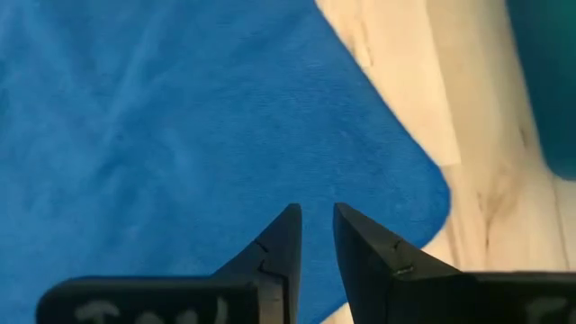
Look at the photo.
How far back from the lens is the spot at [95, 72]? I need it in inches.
about 6.8 inches
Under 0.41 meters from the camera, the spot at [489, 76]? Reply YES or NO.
YES
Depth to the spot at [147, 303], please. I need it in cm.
about 3.5 centimeters
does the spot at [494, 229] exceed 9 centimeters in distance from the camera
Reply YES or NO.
YES
